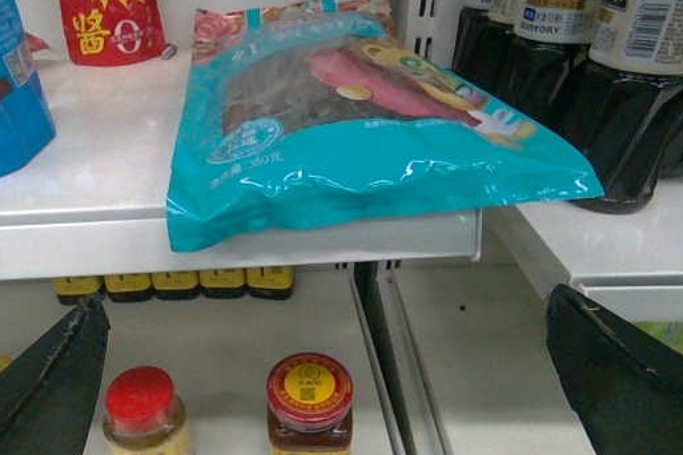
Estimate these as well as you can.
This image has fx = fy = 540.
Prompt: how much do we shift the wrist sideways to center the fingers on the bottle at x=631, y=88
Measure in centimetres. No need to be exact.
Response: Roughly 22 cm right.

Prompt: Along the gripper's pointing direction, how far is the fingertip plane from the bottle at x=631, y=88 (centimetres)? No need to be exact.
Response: I'd say 25 cm.

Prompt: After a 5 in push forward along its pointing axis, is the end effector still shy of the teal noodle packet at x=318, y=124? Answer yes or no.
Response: yes

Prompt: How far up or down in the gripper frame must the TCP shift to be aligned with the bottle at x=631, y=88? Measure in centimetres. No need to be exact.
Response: The TCP, moving up or down in gripper coordinates to center on the bottle at x=631, y=88, needs to go 4 cm down.

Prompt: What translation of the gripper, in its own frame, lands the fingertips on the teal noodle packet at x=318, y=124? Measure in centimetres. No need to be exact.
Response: It's 1 cm right, 4 cm down and 18 cm forward in the gripper's frame.

